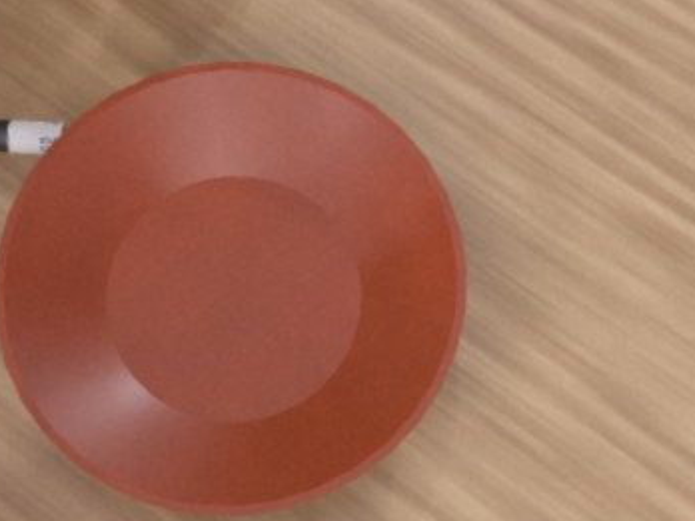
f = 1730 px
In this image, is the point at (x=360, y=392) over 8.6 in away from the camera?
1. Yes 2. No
1.
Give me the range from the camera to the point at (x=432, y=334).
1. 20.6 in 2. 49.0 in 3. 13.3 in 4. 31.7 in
1.
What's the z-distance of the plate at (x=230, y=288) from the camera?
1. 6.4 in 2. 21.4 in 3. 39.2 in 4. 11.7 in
2.
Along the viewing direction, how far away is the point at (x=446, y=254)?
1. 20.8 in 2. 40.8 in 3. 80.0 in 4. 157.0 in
1.
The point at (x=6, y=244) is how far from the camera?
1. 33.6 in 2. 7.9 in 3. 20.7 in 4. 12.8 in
3.
